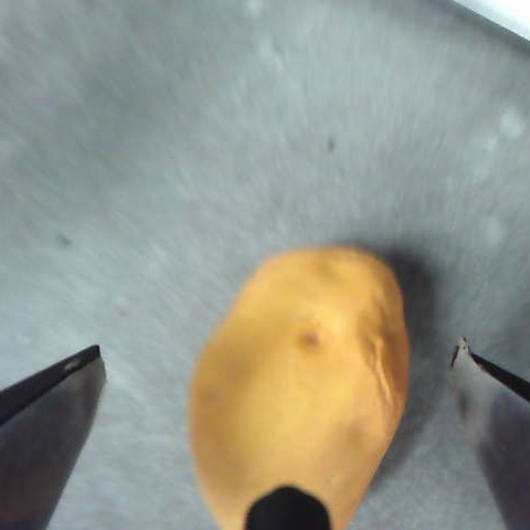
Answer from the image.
1. Across and up/down, how far is the potato near (300, 381) from where the TCP is pointing?
Right by 0.6 centimeters, down by 0.3 centimeters
2. What is the depth value of the potato near (300, 381)?
13.0 centimeters
